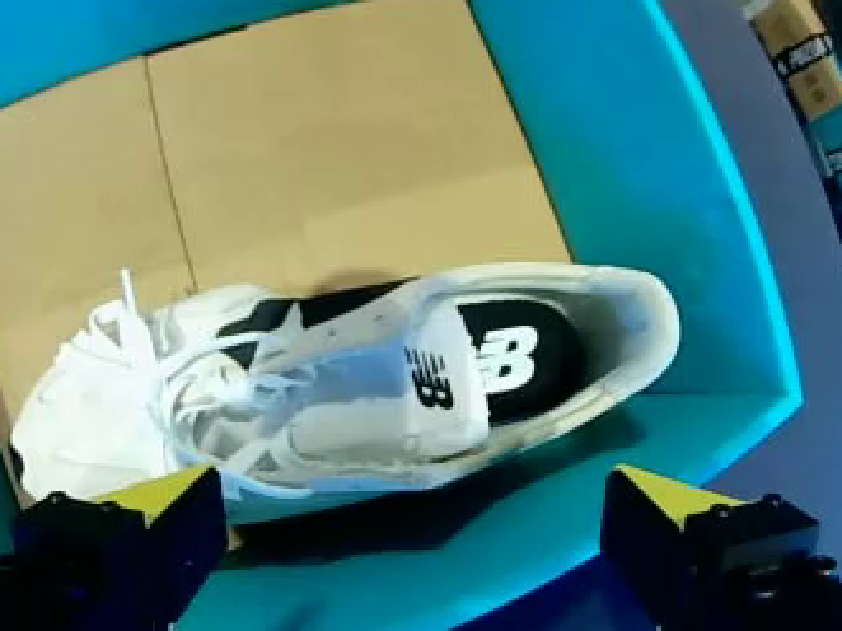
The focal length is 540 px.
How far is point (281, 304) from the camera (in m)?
0.223
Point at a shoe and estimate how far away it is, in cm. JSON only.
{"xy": [339, 398], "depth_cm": 18.0}
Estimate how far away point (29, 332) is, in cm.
23.6
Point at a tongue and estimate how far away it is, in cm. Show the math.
Location: (400, 398)
Endpoints: (302, 451), (477, 364)
Span in the image = sqrt((477 - 302)**2 + (451 - 364)**2) = 195 px
Actual span ~ 6.7 cm
Distance = focal length * actual span / span in the image = 540 * 6.7 / 195 = 18.6 cm
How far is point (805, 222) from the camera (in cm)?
39.1
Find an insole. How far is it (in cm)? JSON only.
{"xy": [530, 352], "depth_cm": 25.1}
